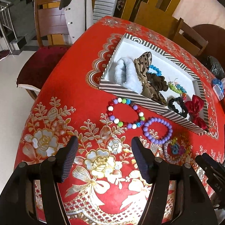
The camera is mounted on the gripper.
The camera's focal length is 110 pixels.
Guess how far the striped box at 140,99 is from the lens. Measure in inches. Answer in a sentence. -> The distance from the camera to the striped box at 140,99 is 7.8 in.
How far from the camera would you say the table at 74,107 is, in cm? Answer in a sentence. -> From where the picture was taken, the table at 74,107 is about 18.8 cm away.
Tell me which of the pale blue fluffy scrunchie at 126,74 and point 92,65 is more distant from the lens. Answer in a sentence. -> Comparing point 92,65 and the pale blue fluffy scrunchie at 126,74, the more distant object is point 92,65.
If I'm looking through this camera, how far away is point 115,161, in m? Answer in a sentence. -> Point 115,161 is at a depth of 0.171 m.
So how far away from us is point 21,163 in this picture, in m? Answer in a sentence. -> The distance between the lens and point 21,163 is 0.056 m.
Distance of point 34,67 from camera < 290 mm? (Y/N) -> N
